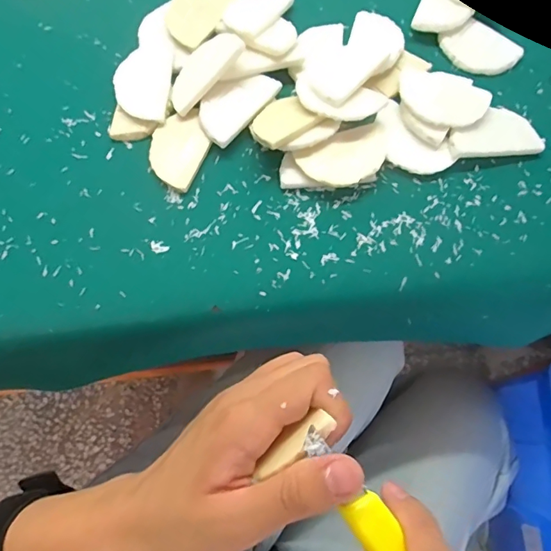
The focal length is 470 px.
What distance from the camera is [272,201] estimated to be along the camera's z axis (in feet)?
1.14

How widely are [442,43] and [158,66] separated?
229mm

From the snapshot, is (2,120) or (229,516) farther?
(2,120)

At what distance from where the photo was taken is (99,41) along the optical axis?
1.292 ft

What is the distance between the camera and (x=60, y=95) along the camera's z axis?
1.247 ft

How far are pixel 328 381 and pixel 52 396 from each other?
1.00 meters

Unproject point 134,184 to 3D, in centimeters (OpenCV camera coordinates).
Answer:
(-10.7, -6.9, 35.5)

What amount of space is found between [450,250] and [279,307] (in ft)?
0.42

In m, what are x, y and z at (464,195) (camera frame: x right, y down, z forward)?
(0.140, -0.059, 0.346)

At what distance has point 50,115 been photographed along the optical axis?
0.37 meters

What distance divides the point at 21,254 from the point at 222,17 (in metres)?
0.24

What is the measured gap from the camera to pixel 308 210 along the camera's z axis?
1.132ft

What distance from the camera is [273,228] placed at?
0.34 metres

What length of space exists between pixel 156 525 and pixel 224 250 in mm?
185

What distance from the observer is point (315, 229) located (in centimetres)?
34.0

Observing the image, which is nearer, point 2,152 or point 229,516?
point 229,516

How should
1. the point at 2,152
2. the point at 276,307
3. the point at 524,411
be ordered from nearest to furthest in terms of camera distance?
the point at 276,307 → the point at 2,152 → the point at 524,411

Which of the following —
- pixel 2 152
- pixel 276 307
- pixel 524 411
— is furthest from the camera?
pixel 524 411

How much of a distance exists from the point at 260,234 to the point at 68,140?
0.561 feet

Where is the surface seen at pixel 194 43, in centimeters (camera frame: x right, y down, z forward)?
(-6.5, -18.5, 37.4)

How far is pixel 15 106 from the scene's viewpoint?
378mm

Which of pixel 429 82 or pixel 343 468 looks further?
pixel 429 82

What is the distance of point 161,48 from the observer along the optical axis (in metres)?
0.38
